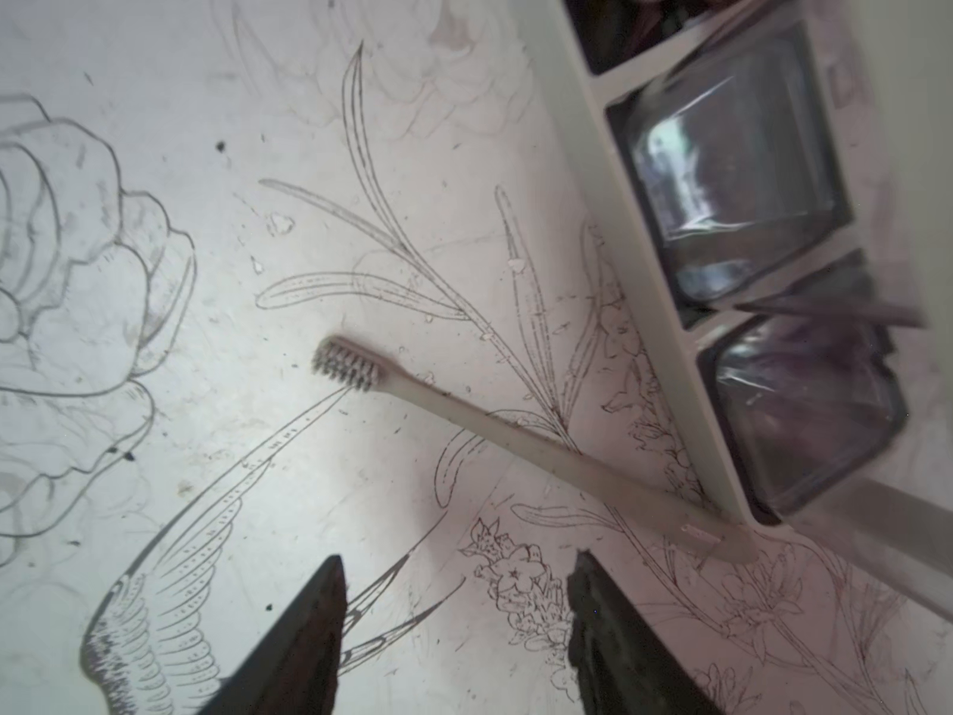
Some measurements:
The gripper's remaining advance to be level with the white toothbrush holder at (650,279) is 0.061 m.
The axial distance from the jaws to the pale beige toothbrush at (516,434) is 0.050 m.
The TCP must translate sideways to align with the white toothbrush holder at (650,279), by 0.059 m to the right.
In this image, the pale beige toothbrush at (516,434) sits on the gripper's right.
